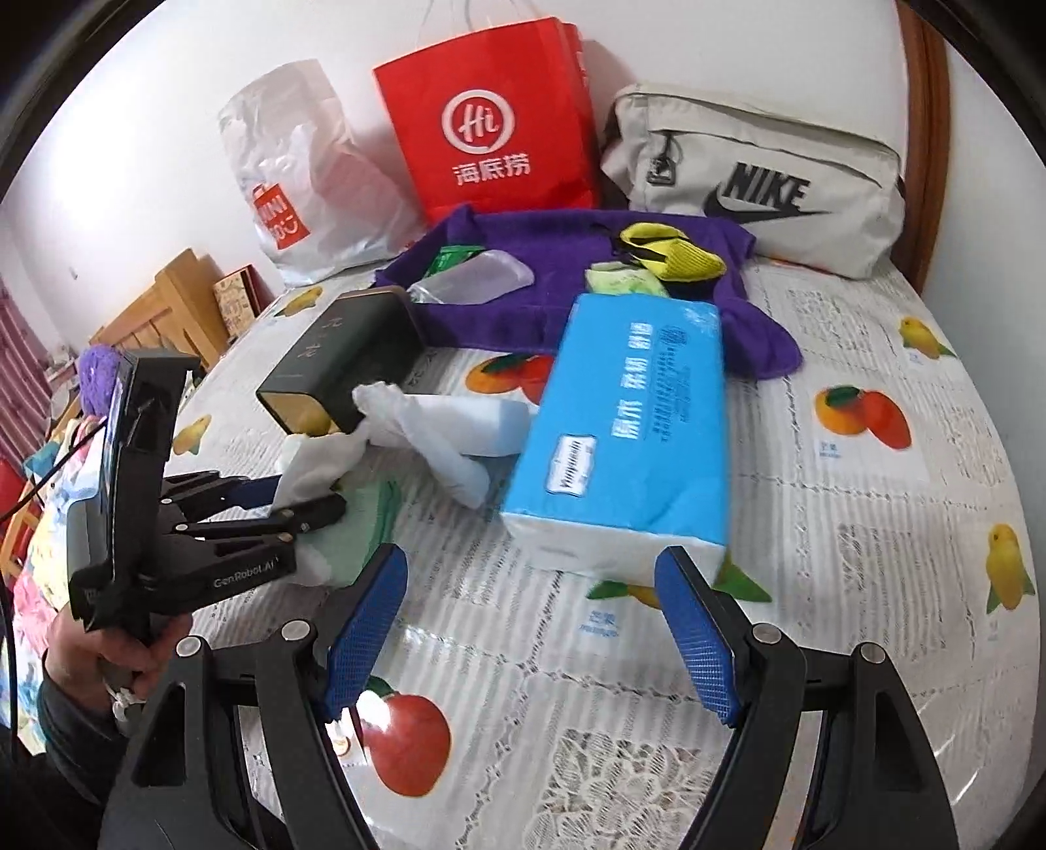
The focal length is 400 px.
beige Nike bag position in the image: (759, 184)
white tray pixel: can't see any white tray
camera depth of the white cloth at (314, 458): 22 cm
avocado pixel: not visible
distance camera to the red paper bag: 35 cm
